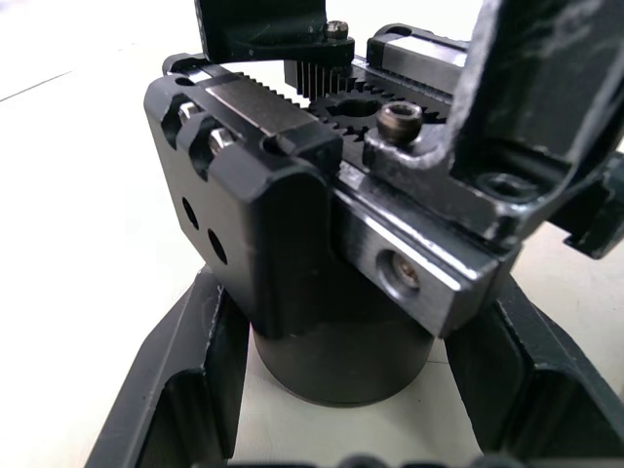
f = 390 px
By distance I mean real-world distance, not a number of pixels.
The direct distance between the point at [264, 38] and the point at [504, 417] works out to 3.1 in.
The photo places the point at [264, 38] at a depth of 2.8 in.
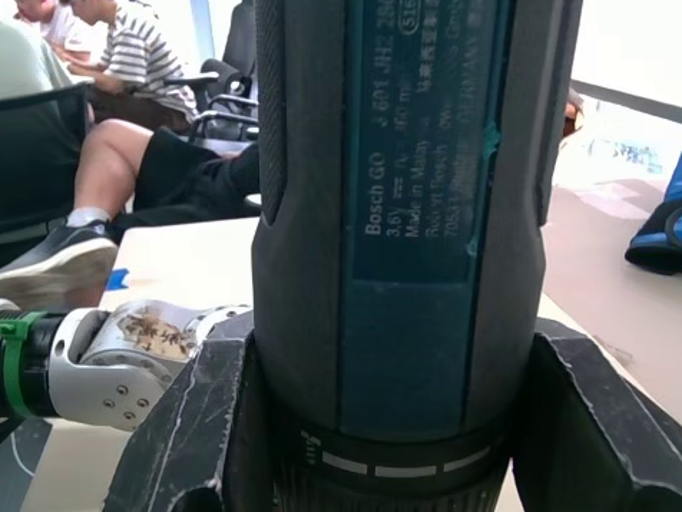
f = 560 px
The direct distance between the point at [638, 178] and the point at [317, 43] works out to 31.2 in.
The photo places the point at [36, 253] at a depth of 44.3 in.
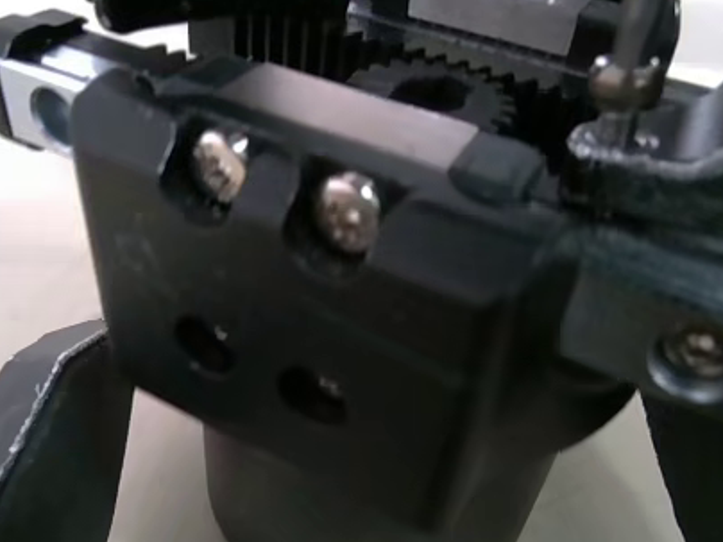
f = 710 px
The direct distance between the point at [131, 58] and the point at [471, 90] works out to 1.3 in.
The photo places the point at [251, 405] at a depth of 2.4 in.
